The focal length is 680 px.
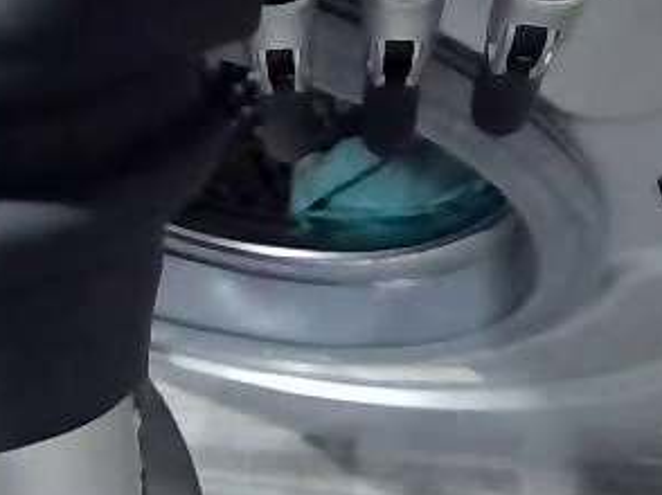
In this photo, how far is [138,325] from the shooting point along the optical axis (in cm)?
6.0

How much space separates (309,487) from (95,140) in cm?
74.3

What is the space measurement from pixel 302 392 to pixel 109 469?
42.8 centimetres

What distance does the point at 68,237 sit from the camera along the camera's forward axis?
0.048 metres

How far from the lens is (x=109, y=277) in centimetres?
5.3

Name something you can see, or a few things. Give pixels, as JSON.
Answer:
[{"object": "teal cloth", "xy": [379, 178]}]

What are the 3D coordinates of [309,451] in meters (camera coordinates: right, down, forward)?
(-0.024, 0.232, 0.756)

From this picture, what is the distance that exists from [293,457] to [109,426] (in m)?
0.740

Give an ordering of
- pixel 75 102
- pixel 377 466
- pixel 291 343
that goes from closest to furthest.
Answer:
pixel 75 102 < pixel 291 343 < pixel 377 466

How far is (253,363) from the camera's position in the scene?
48.3cm

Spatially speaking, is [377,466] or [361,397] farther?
[377,466]

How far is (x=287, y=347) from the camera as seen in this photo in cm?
46.6

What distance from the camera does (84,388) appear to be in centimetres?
5.7

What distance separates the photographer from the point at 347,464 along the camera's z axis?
28.45 inches

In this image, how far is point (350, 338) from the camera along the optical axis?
43.2 cm

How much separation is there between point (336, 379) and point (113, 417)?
0.407 metres

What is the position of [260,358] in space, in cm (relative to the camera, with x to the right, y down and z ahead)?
(-5.1, 8.0, 47.9)

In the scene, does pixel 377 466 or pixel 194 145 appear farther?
pixel 377 466
